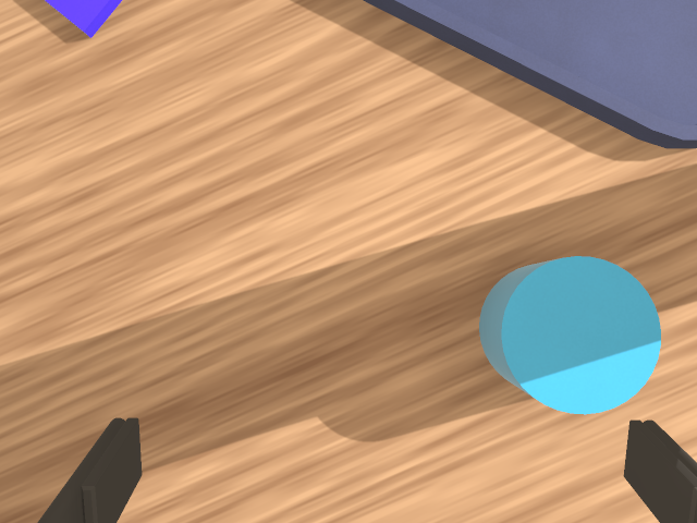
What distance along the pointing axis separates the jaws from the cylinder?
2.6in
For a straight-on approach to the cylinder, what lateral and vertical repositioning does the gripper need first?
Right 2.3in and up 0.0in
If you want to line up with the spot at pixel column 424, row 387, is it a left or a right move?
Right
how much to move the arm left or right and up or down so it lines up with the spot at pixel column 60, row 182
Left 4.4in and up 1.5in
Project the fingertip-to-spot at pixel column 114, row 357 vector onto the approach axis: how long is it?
4.6in
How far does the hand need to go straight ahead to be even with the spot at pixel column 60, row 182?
5.3in
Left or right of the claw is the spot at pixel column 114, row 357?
Left
